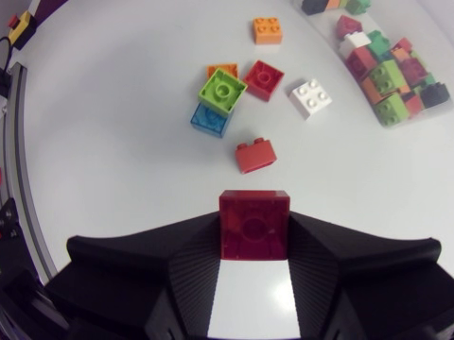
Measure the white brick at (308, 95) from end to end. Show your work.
Real size ≈ 3.2 cm
Edges: (301, 85), (319, 111)
Apparent size = √((319 − 301)² + (111 − 85)²) = 32 px
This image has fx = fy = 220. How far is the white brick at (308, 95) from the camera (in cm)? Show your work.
Depth = focal length × real size / apparent size = 220 × 3.2 / 32 = 22.0 cm
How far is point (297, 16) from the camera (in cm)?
25.2
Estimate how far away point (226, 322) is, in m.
0.180
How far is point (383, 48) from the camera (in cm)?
16.6
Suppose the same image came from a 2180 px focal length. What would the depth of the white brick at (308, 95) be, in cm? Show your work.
Depth = focal length × real size / apparent size = 2180 × 3.2 / 32 = 218.0 cm
